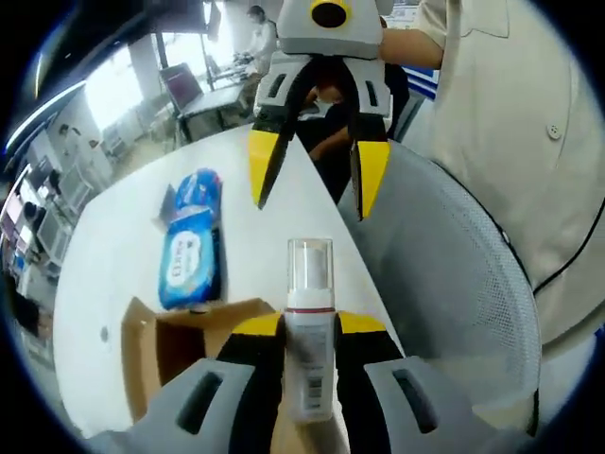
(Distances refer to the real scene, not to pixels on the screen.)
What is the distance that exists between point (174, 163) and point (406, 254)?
75.1 centimetres

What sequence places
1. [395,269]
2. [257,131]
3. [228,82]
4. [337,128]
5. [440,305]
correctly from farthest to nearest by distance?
[228,82] > [337,128] > [395,269] > [440,305] > [257,131]

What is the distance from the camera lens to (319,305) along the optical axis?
102 mm

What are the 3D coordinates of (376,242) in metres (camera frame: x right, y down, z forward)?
(0.116, 0.030, 0.333)

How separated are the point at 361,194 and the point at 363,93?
6.7cm

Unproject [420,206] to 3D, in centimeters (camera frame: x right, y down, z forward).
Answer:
(15.8, -2.7, 25.6)

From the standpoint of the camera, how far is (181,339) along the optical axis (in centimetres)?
20.3

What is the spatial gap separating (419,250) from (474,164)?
151mm

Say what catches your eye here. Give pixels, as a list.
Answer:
- beige shirt (529, 123)
- clear cap (310, 266)
- grey mesh-backed chair (454, 274)

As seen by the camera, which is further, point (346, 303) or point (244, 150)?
point (244, 150)

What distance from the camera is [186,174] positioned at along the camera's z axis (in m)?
0.510

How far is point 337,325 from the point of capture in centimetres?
10.0

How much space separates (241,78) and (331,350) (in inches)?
87.78

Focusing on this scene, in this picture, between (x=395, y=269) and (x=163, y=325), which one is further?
(x=395, y=269)

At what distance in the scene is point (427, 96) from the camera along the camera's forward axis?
116.9 cm

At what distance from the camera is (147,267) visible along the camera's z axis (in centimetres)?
32.1

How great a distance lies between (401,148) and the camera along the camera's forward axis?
0.260 m

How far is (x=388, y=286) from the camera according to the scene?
0.313m
